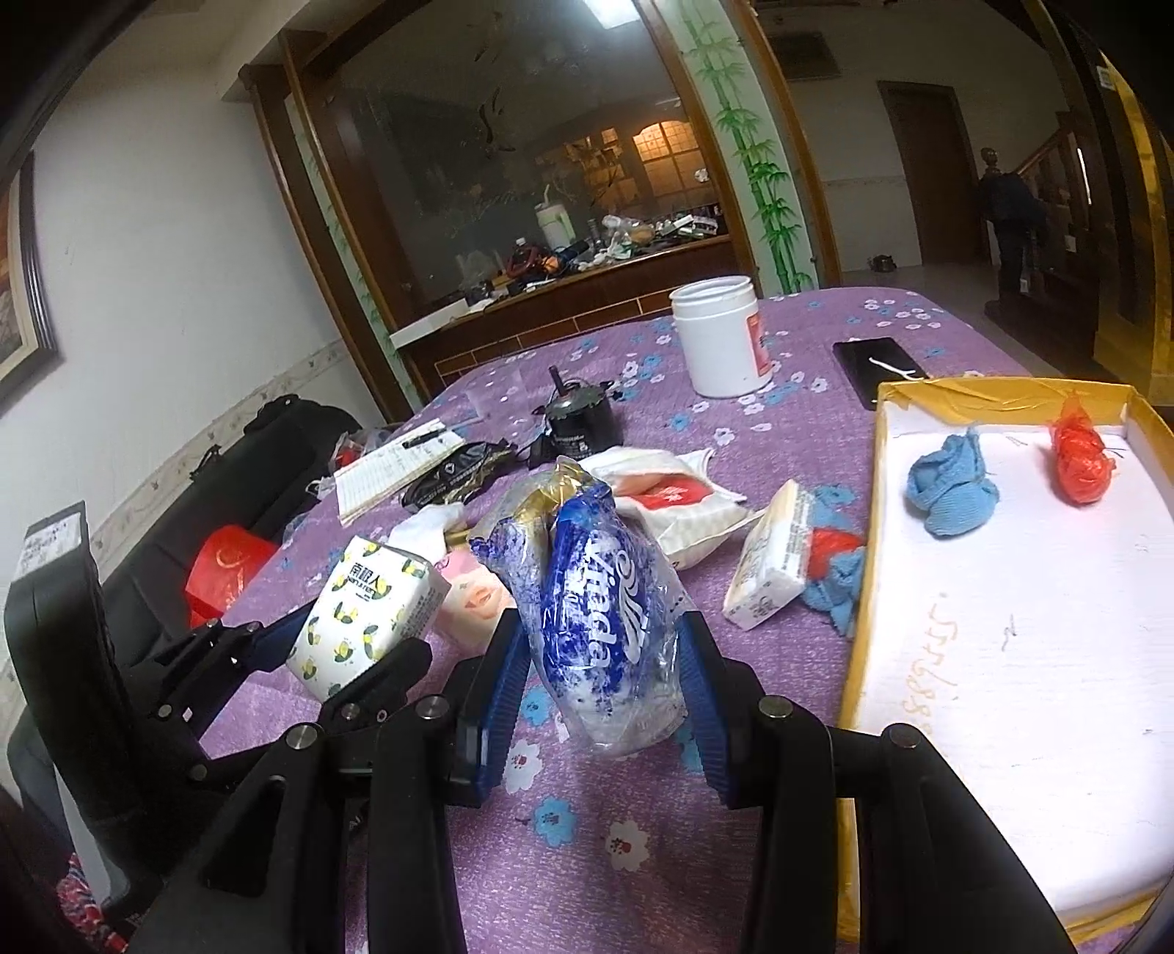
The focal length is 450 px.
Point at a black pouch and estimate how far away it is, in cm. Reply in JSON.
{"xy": [456, 474], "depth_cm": 42.1}
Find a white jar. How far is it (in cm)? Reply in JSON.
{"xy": [723, 335], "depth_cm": 38.1}
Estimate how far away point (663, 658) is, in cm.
11.2
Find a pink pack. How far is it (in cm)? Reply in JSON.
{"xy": [474, 599], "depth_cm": 23.9}
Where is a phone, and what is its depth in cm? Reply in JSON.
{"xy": [877, 368], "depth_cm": 35.6}
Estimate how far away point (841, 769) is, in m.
0.06
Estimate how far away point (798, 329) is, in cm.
51.3
